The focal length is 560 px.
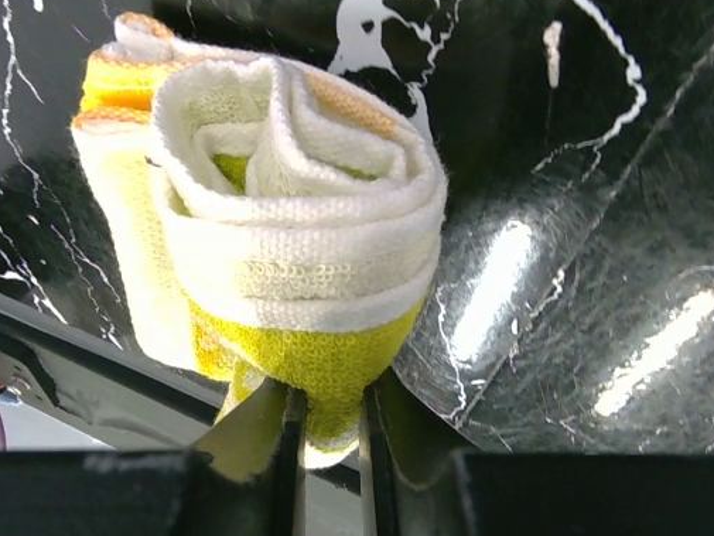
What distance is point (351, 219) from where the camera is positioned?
0.09m

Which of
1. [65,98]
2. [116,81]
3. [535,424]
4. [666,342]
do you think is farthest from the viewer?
[535,424]

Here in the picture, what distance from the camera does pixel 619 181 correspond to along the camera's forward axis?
109mm

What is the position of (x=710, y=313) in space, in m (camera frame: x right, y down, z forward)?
(0.078, 0.010, 0.123)

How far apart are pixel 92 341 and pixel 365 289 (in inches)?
9.17

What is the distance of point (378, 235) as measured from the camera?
0.298ft

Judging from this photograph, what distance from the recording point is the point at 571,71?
98mm

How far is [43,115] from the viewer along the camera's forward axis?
0.538ft

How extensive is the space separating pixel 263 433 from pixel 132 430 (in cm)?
30.2

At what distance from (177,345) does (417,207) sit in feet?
0.37

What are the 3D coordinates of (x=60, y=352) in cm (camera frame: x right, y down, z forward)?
(-17.0, 4.8, 30.9)

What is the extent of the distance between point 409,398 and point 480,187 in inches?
1.95

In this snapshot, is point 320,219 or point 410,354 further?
point 410,354

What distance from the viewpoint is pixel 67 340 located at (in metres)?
0.29

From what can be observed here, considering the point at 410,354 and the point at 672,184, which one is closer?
the point at 672,184

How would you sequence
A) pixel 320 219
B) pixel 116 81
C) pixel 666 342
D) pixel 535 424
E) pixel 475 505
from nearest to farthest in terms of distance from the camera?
1. pixel 475 505
2. pixel 320 219
3. pixel 116 81
4. pixel 666 342
5. pixel 535 424

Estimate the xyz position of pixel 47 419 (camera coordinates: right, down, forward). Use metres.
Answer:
(-0.240, 0.117, 0.416)

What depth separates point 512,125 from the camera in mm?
110

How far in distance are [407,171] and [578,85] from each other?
0.03 meters

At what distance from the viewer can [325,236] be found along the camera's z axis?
88 mm

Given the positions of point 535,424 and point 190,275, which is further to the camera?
point 535,424

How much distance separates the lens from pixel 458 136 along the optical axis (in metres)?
0.12

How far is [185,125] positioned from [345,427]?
70mm
